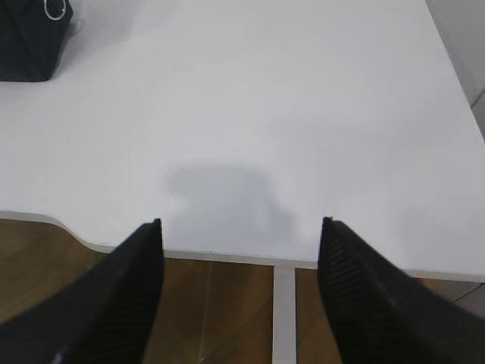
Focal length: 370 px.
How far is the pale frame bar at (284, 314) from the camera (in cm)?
100.9
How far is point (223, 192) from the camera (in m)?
0.362
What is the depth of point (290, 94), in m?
0.445
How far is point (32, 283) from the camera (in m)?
1.052
